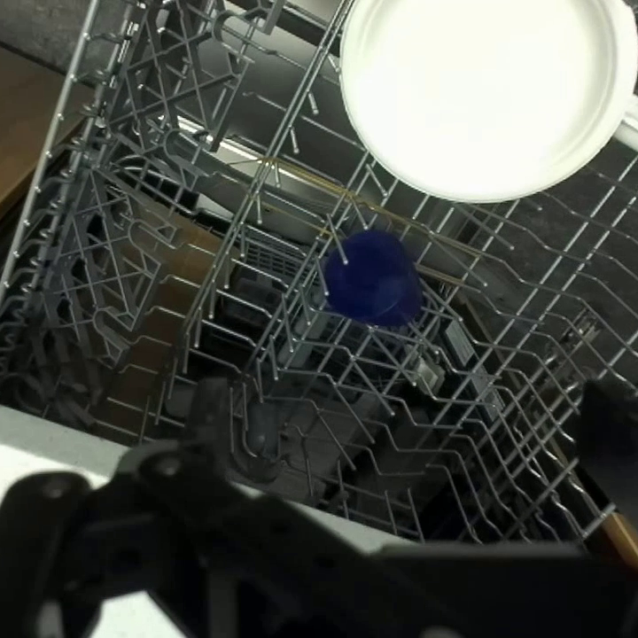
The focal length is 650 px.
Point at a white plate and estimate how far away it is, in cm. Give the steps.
Pixel: (487, 82)
Opposite edges: (345, 101), (630, 101)
Apparent size = 630 - 345 = 285 px
Real size ≈ 17.5 cm
Distance = focal length × real size / apparent size = 650 × 17.5 / 285 = 39.9 cm
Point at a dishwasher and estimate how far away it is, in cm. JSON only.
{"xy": [571, 251], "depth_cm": 60.2}
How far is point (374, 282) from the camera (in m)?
0.535
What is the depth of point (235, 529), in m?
0.091
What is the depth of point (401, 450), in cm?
69.4
